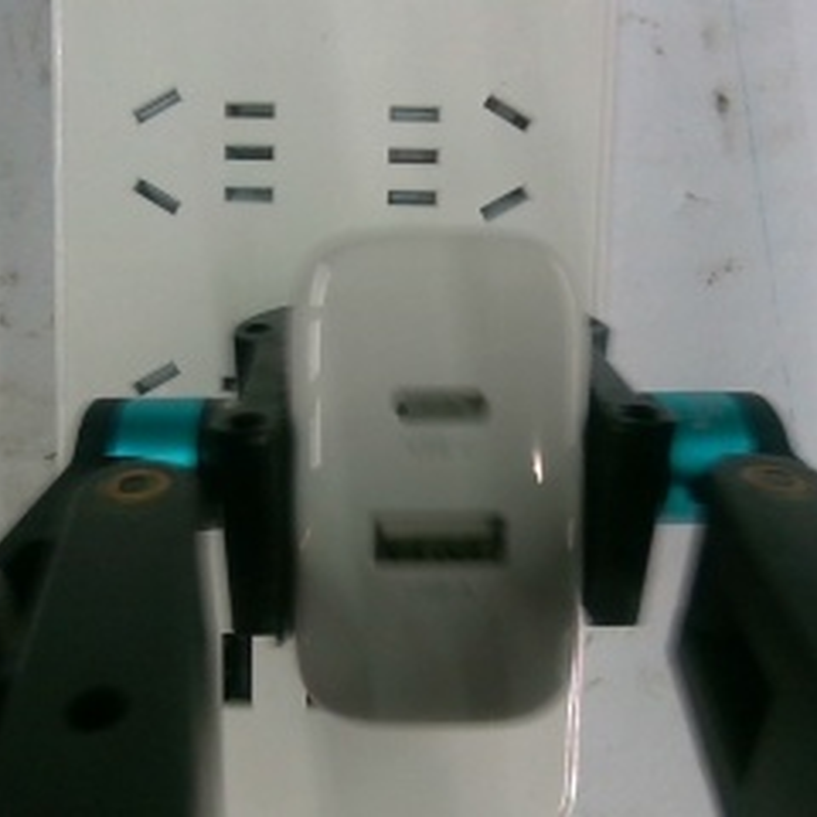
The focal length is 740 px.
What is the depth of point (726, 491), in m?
0.07
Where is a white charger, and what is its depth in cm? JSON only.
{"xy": [437, 331], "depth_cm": 8.8}
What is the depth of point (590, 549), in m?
0.09
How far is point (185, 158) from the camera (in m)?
0.11
